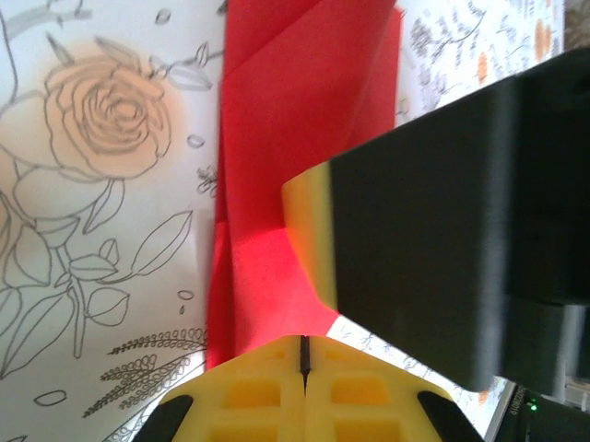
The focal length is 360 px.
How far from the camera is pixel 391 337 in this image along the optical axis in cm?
7.9

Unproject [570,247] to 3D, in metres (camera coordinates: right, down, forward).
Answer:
(0.048, 0.004, 0.062)

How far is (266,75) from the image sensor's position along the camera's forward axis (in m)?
0.11

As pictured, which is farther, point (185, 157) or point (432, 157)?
point (185, 157)

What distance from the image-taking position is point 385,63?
0.506 feet

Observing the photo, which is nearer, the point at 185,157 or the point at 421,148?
the point at 421,148

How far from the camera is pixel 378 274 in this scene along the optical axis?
77mm

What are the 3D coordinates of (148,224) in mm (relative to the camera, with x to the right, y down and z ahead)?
(-36, 1, 87)

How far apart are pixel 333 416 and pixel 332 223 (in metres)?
0.04

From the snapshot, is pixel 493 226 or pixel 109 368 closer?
pixel 493 226

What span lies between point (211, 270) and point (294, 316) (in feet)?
0.12

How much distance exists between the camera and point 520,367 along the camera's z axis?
0.238 feet

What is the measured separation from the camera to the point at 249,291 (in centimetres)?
10.8

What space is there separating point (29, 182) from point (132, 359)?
4.6 cm

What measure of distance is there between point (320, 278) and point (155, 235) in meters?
0.04

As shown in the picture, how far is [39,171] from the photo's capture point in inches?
2.76

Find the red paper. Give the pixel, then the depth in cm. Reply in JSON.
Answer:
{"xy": [295, 111], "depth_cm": 11.8}

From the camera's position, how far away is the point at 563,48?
0.48 m
